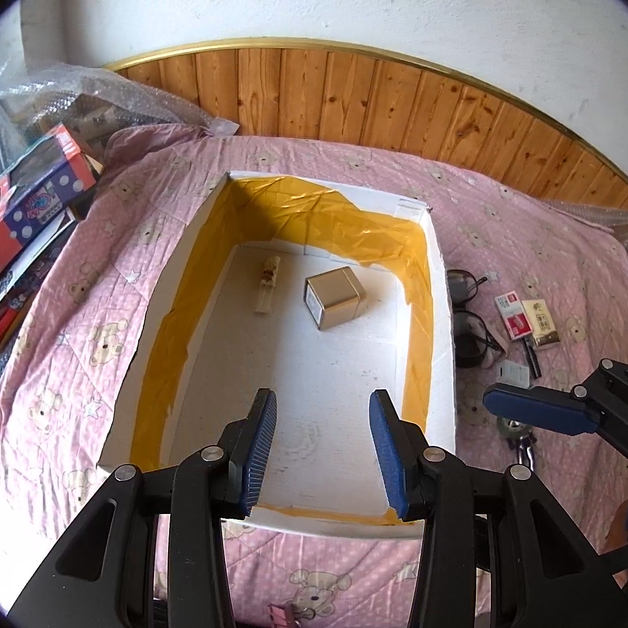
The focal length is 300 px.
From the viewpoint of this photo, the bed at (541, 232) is 51.0 centimetres away.
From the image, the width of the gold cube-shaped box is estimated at 6.4 centimetres.
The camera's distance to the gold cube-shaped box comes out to 30.0 centimetres.
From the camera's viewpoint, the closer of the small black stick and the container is the container.
